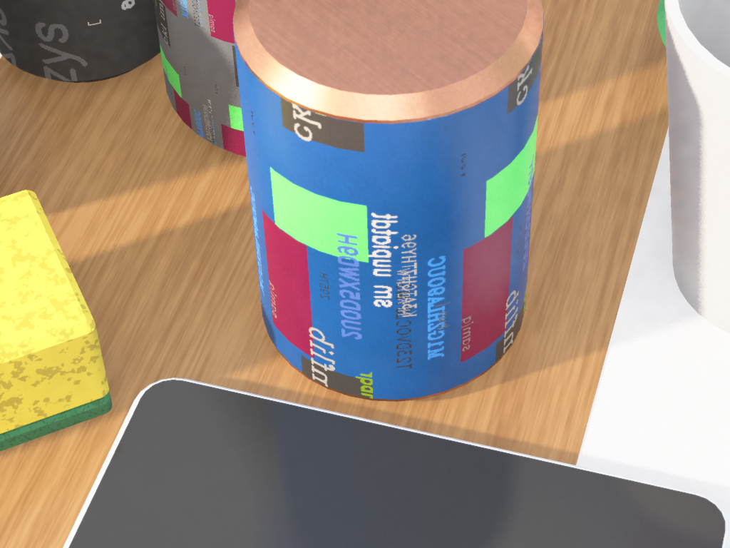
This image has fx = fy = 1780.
Q1. How far does the camera sit from the can @ 391,184?
A1. about 0.415 m

Q2. Give an estimate of the distance between the can @ 391,184 and the surface at 478,523.
A2. about 0.091 m

Q3. Work out how far the surface at 411,268 is from the camera's viewpoint.
A3. about 0.438 m

Q4. Guess how far the surface at 478,523 is from the lens.
A4. about 0.444 m

Q5. depth of the surface at 492,334
A5. about 0.473 m

Q6. distance camera the surface at 475,351
A6. about 0.471 m

